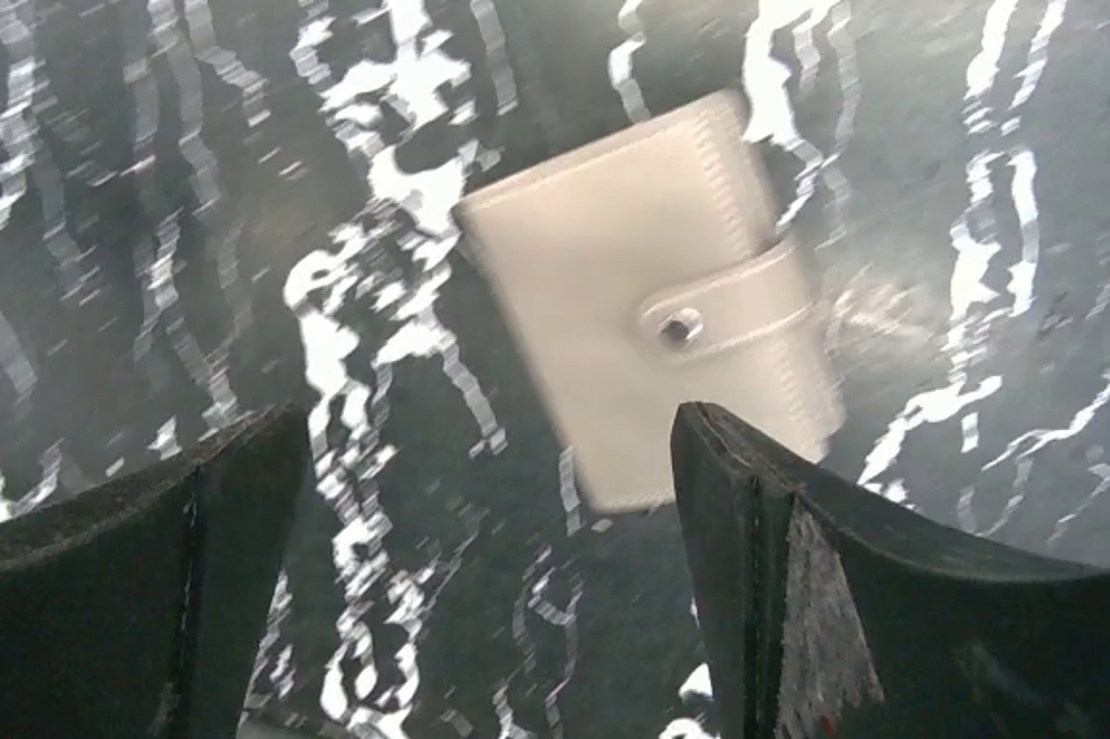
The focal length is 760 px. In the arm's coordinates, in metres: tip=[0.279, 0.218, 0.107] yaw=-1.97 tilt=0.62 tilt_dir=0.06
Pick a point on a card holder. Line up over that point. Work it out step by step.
Card holder: pixel (650, 288)
Where the gripper would land: (571, 310)
Gap right in the picture ≈ 0.022 m
Gap up in the picture ≈ 0.009 m
Picture right, in the arm's axes = (cos(yaw), sin(yaw)) = (cos(-1.97), sin(-1.97)) = (-0.389, -0.921)
Picture up, in the arm's axes = (-sin(yaw), cos(yaw)) = (0.921, -0.389)
Move = gap right × picture right + gap up × picture up = 0.022 × (-0.389, -0.921) + 0.009 × (0.921, -0.389) = (0.000, -0.024) m
New position = tip + move = (0.279, 0.218) + (0.000, -0.024) = (0.279, 0.194) m
Distance to move = √(0.000² + (-0.024)²) = 0.024 m
Lined up to begin with (within 0.02 m)? 0.024 ≥ 0.02, so no
